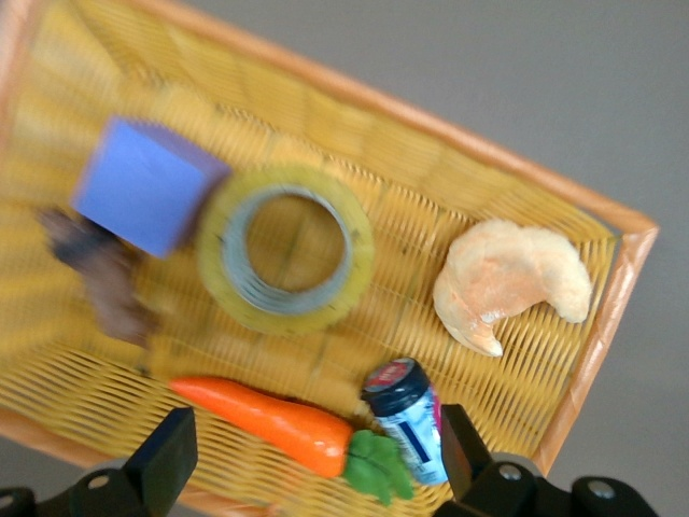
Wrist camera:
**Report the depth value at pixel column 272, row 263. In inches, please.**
roughly 12.3 in

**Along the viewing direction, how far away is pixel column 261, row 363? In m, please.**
roughly 0.321 m

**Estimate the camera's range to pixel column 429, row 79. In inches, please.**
roughly 11.6 in

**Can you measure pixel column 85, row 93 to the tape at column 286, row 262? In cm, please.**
roughly 17.3 cm

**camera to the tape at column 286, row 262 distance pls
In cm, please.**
roughly 31.2 cm

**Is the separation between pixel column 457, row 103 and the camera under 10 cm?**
no

